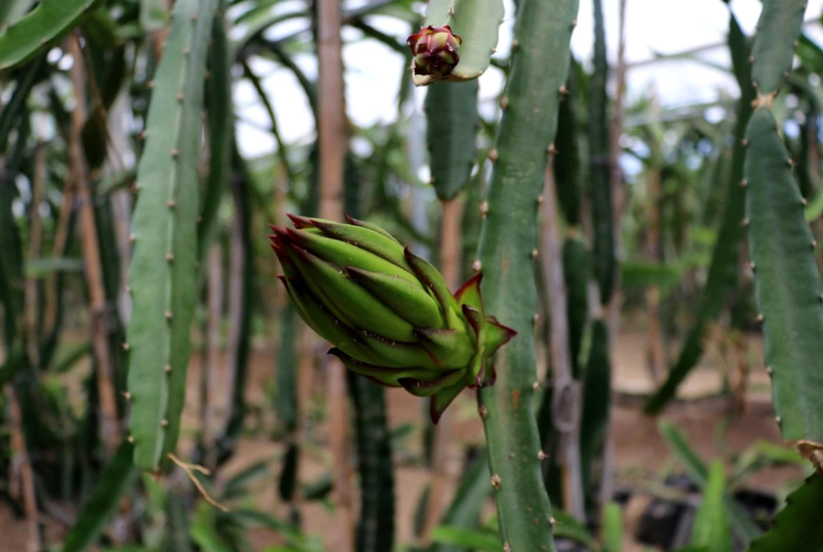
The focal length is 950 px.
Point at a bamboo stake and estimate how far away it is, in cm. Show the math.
Location: (93, 258)
Opposite edges: (70, 37), (112, 452)
Span in pixels = √((112 - 70)² + (452 - 37)²) = 417 px
True span ≈ 85.0 cm
Distance from the camera = focal length × true span / span in pixels = 950 × 85.0 / 417 = 193.6 cm
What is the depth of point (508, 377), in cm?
105.4
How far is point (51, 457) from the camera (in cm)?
233.2
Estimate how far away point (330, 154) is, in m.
1.61
